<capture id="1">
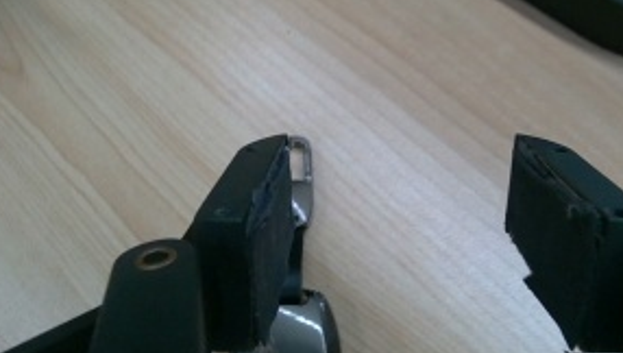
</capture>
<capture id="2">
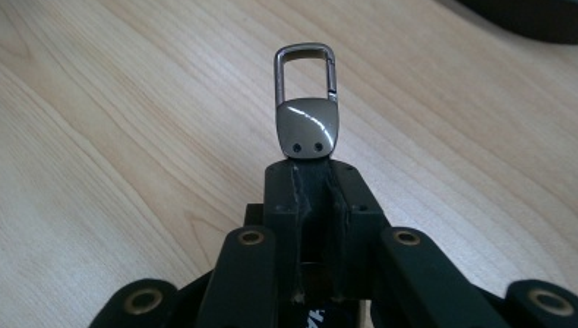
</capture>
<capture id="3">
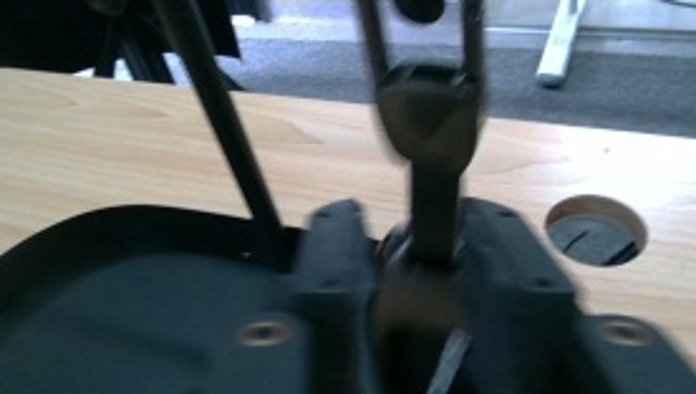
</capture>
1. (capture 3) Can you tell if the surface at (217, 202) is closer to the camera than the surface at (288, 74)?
yep
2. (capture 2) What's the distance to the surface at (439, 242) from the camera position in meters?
0.160 m
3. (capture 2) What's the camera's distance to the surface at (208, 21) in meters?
0.194 m
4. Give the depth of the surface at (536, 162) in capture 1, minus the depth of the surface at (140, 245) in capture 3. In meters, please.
-0.224 m
